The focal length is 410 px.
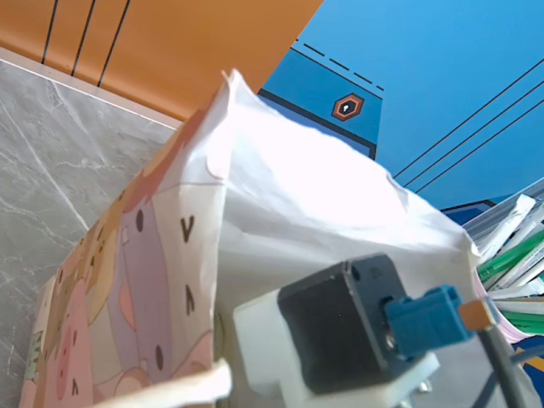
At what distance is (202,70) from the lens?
55.7 centimetres

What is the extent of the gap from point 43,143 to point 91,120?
2.94 inches

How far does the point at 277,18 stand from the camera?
1.726 feet

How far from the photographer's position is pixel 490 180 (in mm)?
845

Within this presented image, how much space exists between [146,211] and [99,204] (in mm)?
329

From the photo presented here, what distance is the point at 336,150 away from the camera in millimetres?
175

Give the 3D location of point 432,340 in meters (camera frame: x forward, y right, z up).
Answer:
(0.105, 0.038, -0.032)

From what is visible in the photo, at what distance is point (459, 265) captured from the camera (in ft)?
0.606

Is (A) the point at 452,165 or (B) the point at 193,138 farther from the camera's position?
(A) the point at 452,165

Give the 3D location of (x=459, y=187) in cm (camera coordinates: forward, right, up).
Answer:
(84.9, 33.7, 2.1)

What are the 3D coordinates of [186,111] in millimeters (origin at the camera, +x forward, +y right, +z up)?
(600, -130, 124)

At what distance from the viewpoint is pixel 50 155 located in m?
0.411

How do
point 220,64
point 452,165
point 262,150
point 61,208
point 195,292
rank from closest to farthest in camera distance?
1. point 195,292
2. point 262,150
3. point 61,208
4. point 220,64
5. point 452,165

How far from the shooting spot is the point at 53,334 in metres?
0.205

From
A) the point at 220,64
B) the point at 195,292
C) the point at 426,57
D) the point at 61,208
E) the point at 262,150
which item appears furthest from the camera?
the point at 426,57

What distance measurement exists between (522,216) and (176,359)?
0.530 metres

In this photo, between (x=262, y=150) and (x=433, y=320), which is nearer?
(x=433, y=320)

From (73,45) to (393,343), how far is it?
52.5cm

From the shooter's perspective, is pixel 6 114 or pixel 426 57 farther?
pixel 426 57

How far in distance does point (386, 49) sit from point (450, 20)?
74mm

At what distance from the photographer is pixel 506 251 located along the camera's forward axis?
539 mm

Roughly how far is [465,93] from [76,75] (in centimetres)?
55.0

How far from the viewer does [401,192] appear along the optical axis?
195 millimetres
